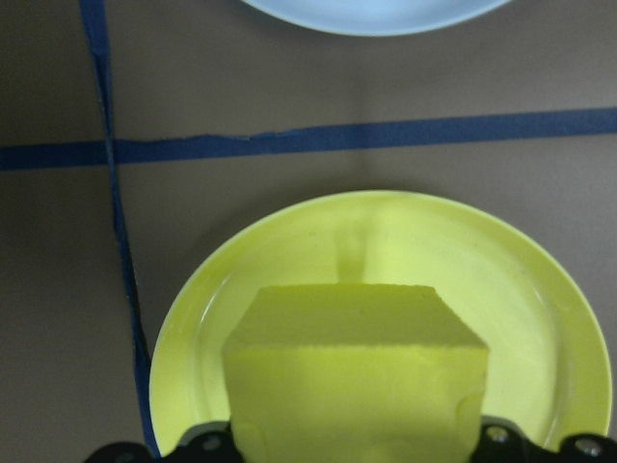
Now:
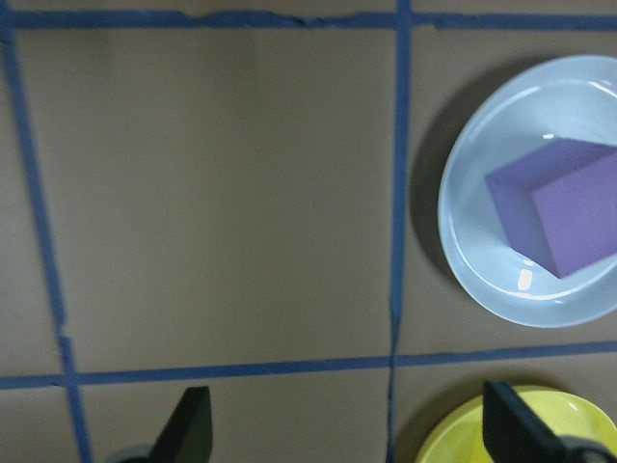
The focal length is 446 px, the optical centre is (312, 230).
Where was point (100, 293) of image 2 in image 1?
out of view
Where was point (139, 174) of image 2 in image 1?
out of view
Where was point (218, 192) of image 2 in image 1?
out of view
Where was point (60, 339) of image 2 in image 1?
out of view
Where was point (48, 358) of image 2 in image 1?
out of view
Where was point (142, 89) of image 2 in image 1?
out of view
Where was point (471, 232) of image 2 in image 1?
out of view
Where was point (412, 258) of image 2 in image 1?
out of view
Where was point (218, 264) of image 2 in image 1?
out of view
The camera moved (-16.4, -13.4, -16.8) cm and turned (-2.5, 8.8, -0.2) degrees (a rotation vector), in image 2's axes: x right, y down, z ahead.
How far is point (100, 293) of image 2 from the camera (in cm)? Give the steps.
Match in image 1: out of view, so can't triangulate
Depth ≈ 31.6 cm
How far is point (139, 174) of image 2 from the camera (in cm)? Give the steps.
Match in image 1: out of view, so can't triangulate
Depth ≈ 29.5 cm
